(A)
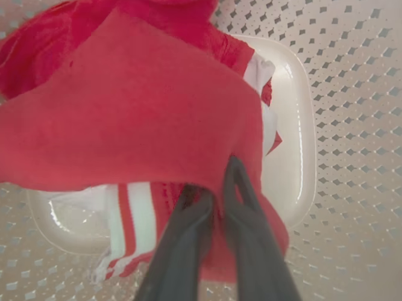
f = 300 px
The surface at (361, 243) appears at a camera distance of 20.0 centimetres.
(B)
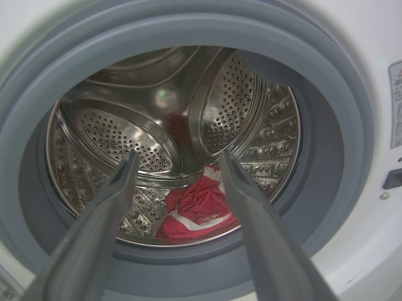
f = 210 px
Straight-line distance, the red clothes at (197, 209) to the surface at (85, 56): 33.0 centimetres.
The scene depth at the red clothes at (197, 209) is 38.9 centimetres.
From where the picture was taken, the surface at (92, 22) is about 10.0 centimetres away.
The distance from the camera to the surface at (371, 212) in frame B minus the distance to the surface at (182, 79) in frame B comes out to -26.0 centimetres.
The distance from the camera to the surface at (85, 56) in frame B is 10.7 centimetres.
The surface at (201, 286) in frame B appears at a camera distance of 27.6 centimetres.
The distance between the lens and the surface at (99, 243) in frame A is 25.3 centimetres.
